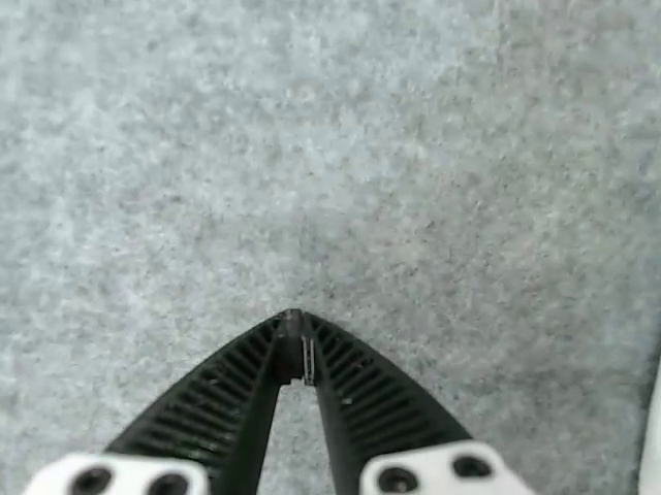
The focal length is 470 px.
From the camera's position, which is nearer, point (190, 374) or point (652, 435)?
point (190, 374)

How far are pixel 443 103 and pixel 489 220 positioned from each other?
3.3 cm

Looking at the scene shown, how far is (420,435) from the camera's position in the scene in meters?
0.082

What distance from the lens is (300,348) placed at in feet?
0.374

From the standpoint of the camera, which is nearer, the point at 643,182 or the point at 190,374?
the point at 190,374

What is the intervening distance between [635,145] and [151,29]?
4.99 inches

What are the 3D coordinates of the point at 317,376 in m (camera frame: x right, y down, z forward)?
(0.000, 0.030, 0.106)

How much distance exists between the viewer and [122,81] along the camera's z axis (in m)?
0.117

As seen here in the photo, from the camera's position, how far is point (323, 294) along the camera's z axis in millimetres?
127

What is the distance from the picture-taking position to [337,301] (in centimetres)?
12.8

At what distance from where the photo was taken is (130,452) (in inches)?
3.08

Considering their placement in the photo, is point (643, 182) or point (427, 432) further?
point (643, 182)

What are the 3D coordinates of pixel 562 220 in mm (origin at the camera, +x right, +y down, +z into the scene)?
(65, -6, 126)

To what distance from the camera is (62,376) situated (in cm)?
12.9

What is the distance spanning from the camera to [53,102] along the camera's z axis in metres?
0.117

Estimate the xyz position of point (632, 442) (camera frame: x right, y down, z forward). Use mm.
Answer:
(92, 59, 138)

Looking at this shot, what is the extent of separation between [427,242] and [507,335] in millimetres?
35

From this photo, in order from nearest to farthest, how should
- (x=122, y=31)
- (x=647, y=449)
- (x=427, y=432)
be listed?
(x=427, y=432)
(x=122, y=31)
(x=647, y=449)

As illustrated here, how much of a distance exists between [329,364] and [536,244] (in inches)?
2.59

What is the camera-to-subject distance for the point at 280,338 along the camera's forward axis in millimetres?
113

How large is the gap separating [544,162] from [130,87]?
10.7 centimetres

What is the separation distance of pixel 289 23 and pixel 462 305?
0.282 feet

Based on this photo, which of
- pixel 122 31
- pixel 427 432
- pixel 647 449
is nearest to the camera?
pixel 427 432
